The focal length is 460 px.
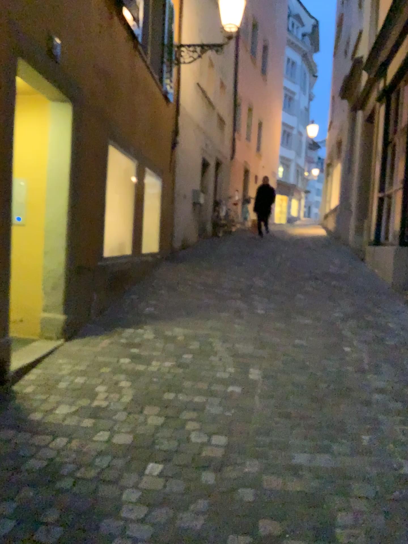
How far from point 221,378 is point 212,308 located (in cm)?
181

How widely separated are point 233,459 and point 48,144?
296 cm

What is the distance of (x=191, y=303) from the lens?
4941mm

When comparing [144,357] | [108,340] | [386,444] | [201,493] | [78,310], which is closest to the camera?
[201,493]

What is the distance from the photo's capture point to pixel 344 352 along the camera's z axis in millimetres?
3516

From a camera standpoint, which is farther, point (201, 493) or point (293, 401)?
point (293, 401)

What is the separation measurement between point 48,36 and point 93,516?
3.00 meters

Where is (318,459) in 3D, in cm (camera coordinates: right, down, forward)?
(54, 90, 214)

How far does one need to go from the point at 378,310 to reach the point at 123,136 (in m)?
3.30

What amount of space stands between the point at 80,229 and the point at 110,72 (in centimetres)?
165

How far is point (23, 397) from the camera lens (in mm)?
2709

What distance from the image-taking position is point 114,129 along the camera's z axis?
4719mm

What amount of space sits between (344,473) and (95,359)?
1.98 m

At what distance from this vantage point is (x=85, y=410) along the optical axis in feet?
8.41

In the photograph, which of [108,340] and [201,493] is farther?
[108,340]

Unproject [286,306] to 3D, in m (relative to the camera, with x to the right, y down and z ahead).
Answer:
(0.90, 0.43, 4.93)

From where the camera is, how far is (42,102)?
3.72 meters

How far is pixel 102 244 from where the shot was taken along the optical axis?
4.50 m

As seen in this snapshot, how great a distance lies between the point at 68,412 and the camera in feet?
8.32

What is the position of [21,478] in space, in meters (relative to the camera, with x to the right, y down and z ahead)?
(-0.78, 0.91, 1.96)

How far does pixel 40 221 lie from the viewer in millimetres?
3682

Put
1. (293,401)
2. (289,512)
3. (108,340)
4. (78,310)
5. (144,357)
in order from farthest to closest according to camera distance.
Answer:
(78,310)
(108,340)
(144,357)
(293,401)
(289,512)

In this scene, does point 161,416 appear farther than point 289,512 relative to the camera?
Yes
